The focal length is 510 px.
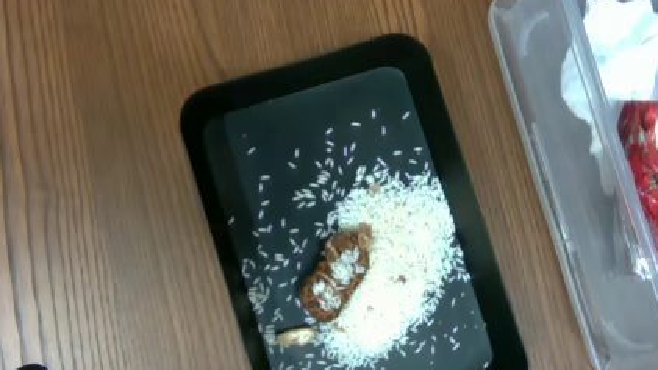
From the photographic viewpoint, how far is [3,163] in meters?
0.381

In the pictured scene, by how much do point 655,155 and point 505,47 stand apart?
136mm

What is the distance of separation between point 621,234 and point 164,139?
1.172 feet

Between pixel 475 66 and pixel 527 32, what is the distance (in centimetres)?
4.8

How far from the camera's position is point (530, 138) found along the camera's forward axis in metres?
0.411

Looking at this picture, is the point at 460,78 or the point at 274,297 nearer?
the point at 274,297

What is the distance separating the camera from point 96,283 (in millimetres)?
376

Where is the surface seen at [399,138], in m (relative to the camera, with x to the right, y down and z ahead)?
(0.054, -0.036, 0.404)

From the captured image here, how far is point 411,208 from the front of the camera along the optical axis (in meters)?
0.397

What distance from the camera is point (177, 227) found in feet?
1.265

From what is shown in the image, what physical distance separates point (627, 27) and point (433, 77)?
15.6cm

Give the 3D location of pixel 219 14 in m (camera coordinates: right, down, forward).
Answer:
(-0.087, -0.135, 0.408)

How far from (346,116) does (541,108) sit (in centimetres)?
15.4

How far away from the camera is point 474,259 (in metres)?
0.394

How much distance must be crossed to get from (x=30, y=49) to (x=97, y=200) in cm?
13.3

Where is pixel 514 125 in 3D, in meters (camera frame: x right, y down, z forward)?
(0.147, -0.047, 0.415)

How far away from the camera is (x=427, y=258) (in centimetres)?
39.3

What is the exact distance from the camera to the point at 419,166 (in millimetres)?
402

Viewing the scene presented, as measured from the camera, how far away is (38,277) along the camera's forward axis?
37.3 cm

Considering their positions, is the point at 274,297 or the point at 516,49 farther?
the point at 516,49
